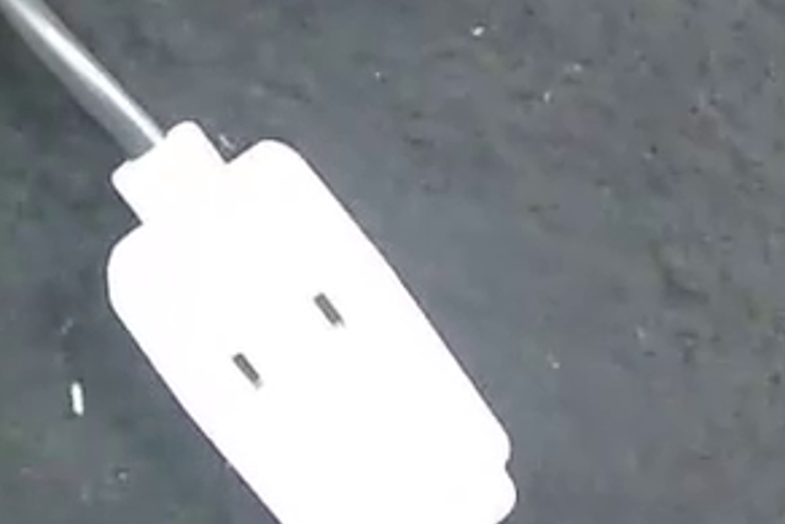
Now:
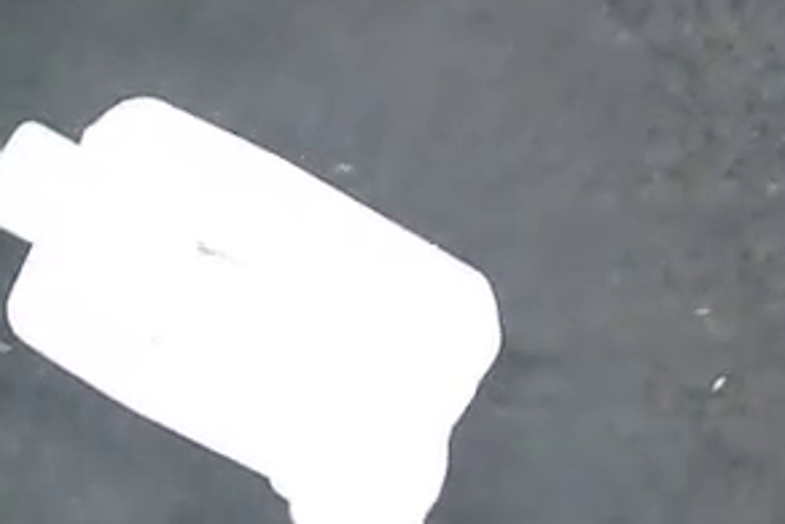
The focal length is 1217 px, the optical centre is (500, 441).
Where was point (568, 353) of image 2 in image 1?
[713, 299]
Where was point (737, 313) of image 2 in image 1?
out of view
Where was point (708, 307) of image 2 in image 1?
out of view
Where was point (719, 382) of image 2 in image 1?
out of view
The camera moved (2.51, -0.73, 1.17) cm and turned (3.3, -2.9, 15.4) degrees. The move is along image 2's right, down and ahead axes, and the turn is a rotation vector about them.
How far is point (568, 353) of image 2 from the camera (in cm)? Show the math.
In image 1: (713, 299)
Lens distortion: small
Corrected for the turn = (713, 299) rotated by (-3.3, 2.9, -15.4) degrees = (738, 308)
Parallax in x = 738 − 568 = 170 px
Pixels from centre = 738 − 500 = 238 px
Depth = (focal length × move right − pixels from centre × move ahead) ÷ parallax = (1217 × 2.51 − 238 × 1.17) ÷ 170 = (3054.67 − 278.46) ÷ 170 = 2776.21 ÷ 170 = 16.3 cm
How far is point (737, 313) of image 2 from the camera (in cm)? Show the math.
In image 1: out of view, so can't triangulate
Depth by eye ≈ 16.7 cm
